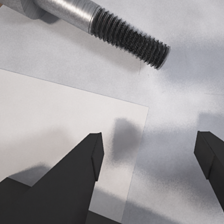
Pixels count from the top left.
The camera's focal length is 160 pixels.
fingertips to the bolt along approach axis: 0.03 meters
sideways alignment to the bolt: left 0.04 meters
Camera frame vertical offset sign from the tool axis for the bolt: up
